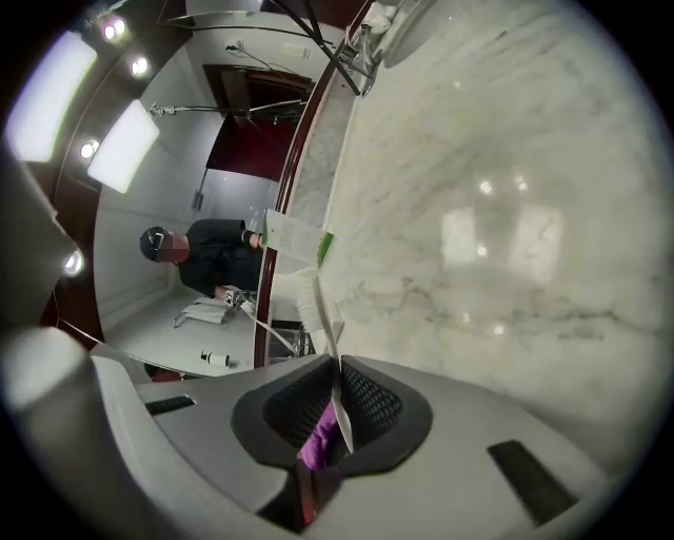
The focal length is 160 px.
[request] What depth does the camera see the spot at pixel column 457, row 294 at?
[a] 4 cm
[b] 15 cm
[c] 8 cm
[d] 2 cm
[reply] c
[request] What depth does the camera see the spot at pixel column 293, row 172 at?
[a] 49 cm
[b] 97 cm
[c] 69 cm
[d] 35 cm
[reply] d
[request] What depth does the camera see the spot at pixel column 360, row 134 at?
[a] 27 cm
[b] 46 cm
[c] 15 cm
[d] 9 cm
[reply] a
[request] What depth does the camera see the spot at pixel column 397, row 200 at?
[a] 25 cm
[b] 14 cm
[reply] b
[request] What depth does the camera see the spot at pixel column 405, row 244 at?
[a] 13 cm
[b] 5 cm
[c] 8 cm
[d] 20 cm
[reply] a
